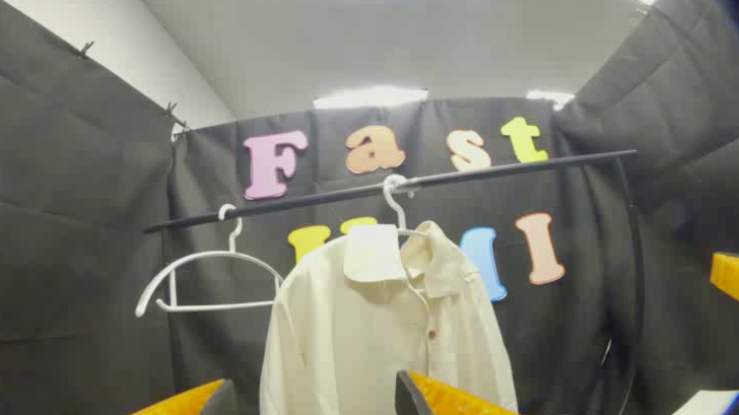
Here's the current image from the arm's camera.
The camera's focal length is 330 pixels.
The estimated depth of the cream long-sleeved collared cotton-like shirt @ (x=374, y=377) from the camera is 43.2 cm.
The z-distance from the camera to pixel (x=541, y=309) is 97.7 cm.
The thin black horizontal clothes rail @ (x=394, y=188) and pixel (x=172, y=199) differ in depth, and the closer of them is the thin black horizontal clothes rail @ (x=394, y=188).
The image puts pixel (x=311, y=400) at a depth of 34.2 cm.
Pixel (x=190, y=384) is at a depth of 90.6 cm.
